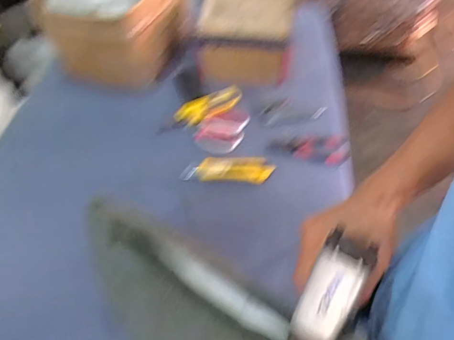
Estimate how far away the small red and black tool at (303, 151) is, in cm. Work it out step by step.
Edge pixels: (267, 148), (350, 150)
True span across the line of sight ≈ 17.2 cm
Span in pixels = √((350 - 267)² + (150 - 148)²) = 83 px
Focal length ≈ 360 px
Depth = focal length · true span / span in pixels = 360 · 17.2 / 83 = 74.6 cm
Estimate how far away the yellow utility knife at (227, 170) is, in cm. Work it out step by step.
Edge pixels: (187, 166), (274, 171)
True span across the line of sight ≈ 16.9 cm
Span in pixels = √((274 - 187)² + (171 - 166)²) = 87 px
Depth = focal length · true span / span in pixels = 360 · 16.9 / 87 = 69.9 cm
